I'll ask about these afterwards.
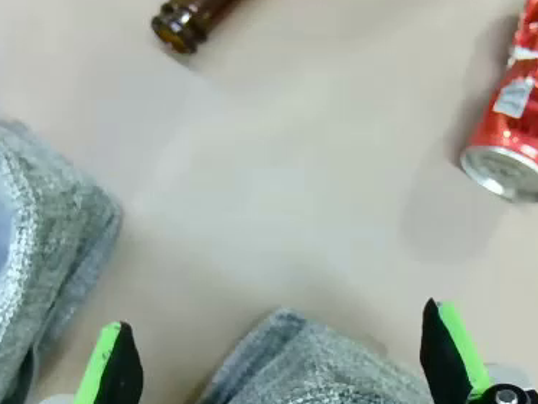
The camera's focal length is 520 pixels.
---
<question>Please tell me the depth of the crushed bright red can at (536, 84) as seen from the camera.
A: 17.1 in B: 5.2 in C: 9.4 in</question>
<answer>C</answer>
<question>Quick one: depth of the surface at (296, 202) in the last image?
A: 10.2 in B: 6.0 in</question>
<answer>A</answer>
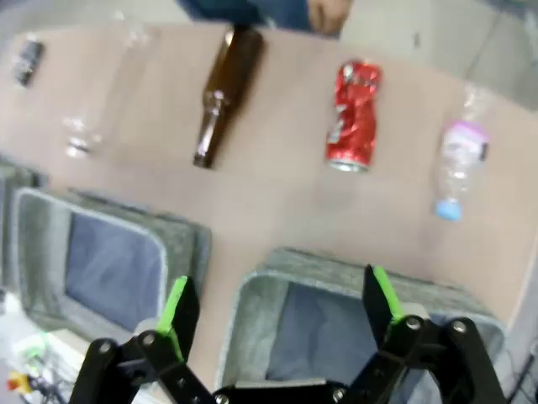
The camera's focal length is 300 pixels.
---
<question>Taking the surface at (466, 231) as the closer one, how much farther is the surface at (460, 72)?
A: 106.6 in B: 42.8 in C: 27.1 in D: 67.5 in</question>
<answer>C</answer>
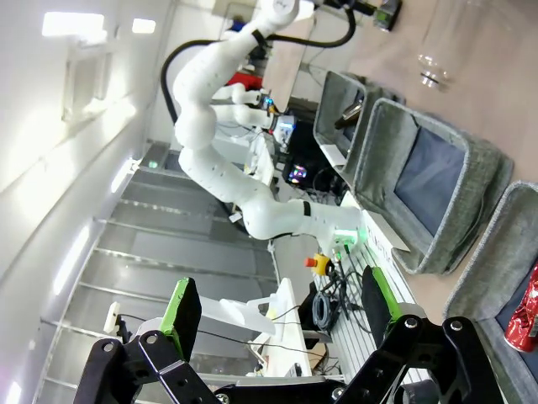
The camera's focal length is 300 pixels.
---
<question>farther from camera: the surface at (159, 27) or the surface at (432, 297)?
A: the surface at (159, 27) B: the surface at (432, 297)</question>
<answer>A</answer>
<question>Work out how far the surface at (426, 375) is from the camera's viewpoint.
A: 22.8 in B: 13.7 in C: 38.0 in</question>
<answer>A</answer>
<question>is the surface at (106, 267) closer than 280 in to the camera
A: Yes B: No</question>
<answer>A</answer>
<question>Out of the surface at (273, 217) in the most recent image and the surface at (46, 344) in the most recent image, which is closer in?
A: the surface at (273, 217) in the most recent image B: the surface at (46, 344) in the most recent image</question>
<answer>A</answer>
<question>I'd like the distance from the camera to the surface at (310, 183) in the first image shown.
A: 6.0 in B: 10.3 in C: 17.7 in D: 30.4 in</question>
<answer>B</answer>
